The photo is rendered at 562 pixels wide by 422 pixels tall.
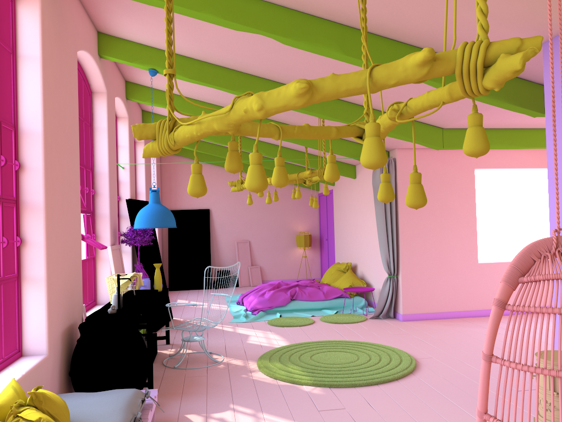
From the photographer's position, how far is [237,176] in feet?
45.7

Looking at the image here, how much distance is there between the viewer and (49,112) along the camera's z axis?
4.07 m

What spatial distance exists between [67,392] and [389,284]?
5.63 m

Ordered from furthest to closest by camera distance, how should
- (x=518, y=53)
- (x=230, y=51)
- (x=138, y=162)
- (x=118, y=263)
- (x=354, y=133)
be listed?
(x=138, y=162) > (x=118, y=263) > (x=230, y=51) > (x=354, y=133) > (x=518, y=53)

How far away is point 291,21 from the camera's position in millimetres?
4303

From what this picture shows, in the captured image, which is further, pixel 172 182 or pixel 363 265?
pixel 172 182

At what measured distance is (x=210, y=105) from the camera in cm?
821

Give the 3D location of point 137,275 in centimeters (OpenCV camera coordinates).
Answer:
(-175, 78, 595)

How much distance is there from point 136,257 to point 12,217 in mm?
4960

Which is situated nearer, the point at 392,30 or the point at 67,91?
the point at 392,30

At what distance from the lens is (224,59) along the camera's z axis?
597 cm

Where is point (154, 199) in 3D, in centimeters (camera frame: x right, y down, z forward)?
(-156, -14, 606)

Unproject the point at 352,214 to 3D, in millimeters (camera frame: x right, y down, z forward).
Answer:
(1600, 81, 11001)

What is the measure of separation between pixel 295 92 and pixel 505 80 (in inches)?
29.5

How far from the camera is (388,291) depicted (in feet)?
27.9

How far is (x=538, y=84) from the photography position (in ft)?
15.2

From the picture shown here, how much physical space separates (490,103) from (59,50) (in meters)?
4.03

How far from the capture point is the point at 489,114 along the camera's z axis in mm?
5866

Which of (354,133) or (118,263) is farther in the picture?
(118,263)

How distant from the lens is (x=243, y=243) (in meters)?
13.8

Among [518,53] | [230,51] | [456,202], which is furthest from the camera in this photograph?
[456,202]

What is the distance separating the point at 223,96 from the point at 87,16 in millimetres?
2477

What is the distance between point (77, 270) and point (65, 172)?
992mm
